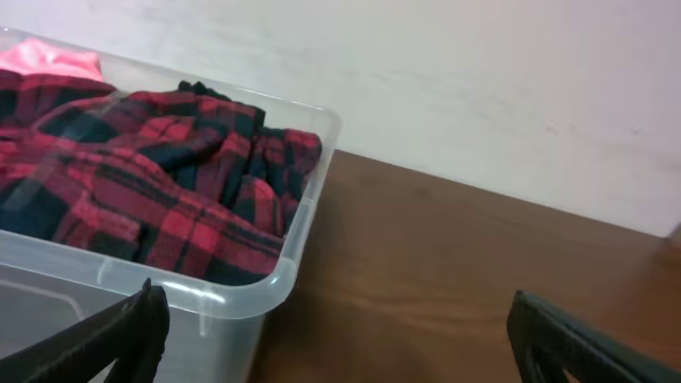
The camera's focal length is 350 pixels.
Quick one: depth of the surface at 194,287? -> 135mm
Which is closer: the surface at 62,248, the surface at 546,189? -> The surface at 62,248
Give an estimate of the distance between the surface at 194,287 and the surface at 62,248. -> 57mm
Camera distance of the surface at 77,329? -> 68mm
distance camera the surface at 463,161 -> 610mm
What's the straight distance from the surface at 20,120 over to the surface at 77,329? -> 244mm
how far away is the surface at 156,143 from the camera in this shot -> 221mm
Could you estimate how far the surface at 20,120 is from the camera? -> 232mm
